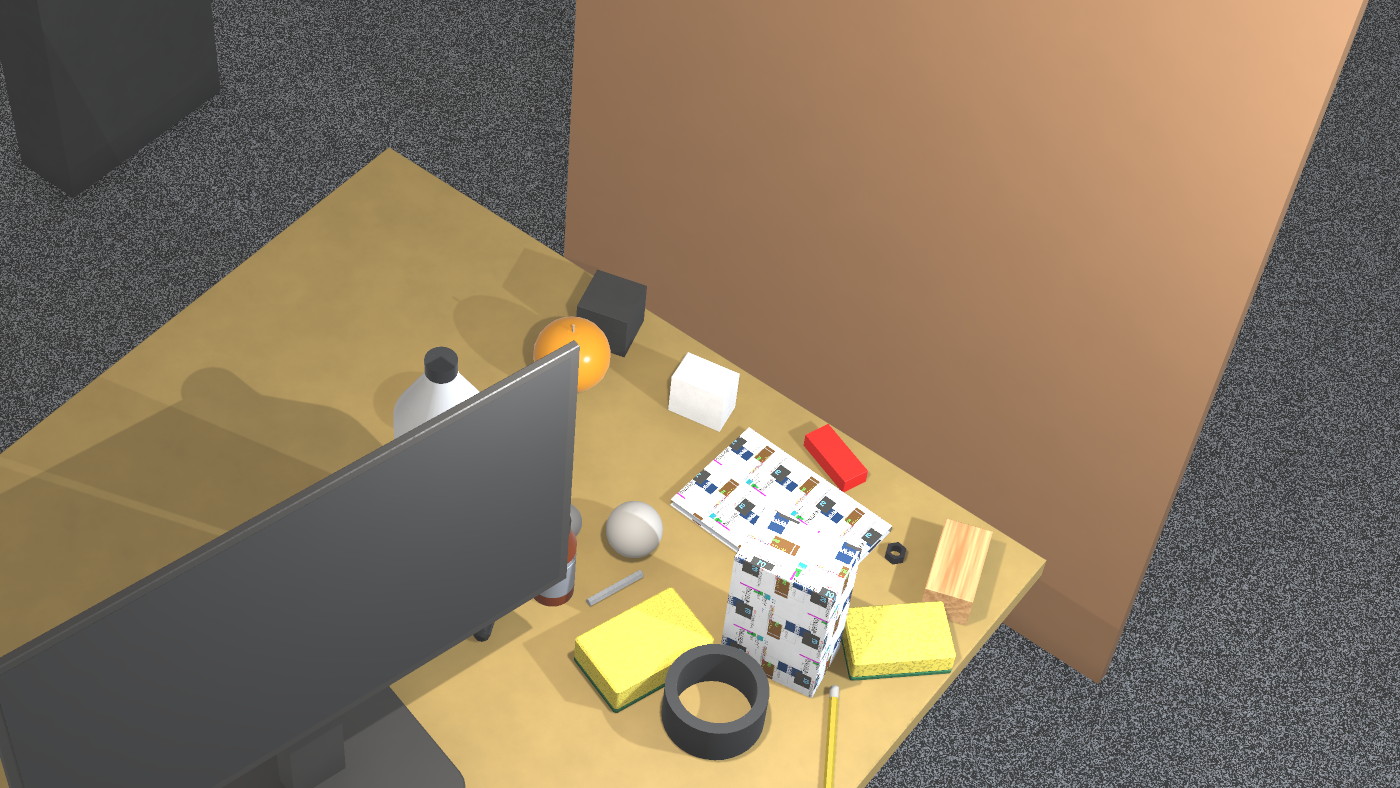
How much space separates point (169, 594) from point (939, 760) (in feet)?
4.738

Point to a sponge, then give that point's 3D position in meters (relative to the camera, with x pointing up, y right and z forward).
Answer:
(638,648), at (-0.242, -0.058, 2.240)

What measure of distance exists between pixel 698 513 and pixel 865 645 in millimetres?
230

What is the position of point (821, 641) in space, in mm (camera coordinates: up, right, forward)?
(-230, 113, 2189)

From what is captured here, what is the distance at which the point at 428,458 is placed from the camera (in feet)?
6.194

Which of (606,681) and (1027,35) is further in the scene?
(1027,35)

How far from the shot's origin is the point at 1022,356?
9.126 feet

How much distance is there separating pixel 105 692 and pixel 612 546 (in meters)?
0.648

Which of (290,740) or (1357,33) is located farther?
(1357,33)

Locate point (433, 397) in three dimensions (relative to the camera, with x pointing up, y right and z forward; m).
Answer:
(-0.003, -0.238, 2.105)

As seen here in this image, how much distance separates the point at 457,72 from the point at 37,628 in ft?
5.460

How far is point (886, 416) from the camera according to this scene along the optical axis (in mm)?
3019

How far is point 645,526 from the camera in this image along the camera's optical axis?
231.5 centimetres

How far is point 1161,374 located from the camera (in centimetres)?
265.1

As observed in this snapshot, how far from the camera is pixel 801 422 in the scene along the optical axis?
2.479 metres

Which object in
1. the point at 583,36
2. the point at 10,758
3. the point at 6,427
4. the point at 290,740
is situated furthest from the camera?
the point at 6,427

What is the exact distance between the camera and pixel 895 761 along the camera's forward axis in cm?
298.9

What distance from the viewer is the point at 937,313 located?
111.45 inches
